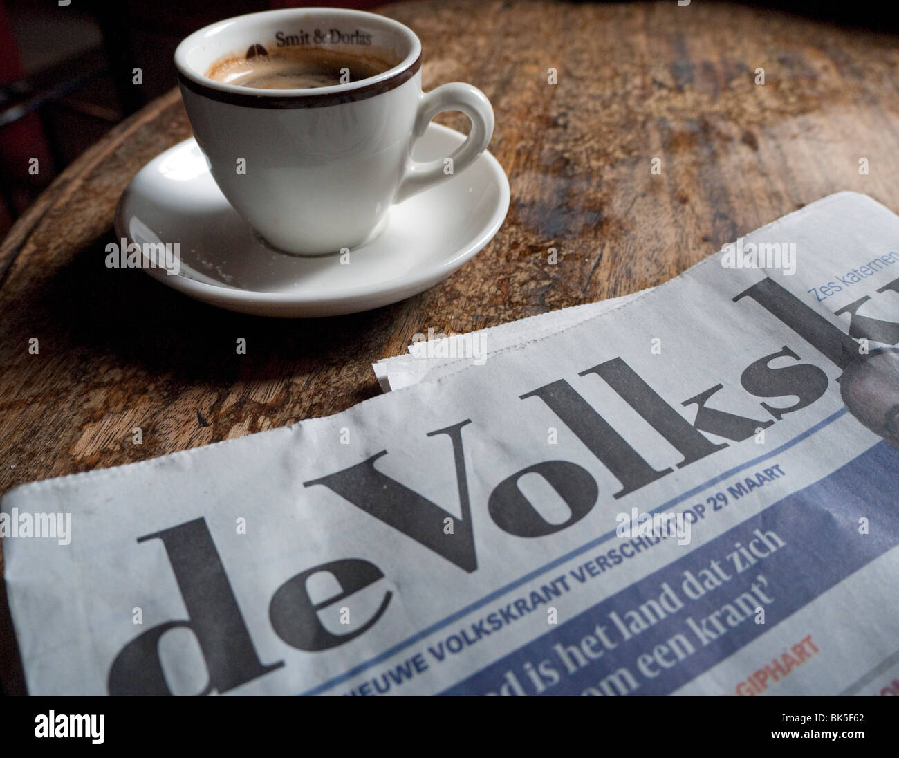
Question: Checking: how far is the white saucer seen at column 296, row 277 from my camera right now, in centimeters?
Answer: 34.8 cm.

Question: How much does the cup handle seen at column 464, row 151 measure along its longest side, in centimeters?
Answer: 4.7 cm.

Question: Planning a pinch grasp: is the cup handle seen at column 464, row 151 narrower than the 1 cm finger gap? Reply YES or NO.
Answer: NO.

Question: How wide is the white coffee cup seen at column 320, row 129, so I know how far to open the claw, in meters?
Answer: 0.081 m.

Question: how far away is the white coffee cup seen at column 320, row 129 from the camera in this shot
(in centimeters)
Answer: 32.1 cm.

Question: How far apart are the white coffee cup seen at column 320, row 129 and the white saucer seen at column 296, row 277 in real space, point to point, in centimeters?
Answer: 5.3 cm.

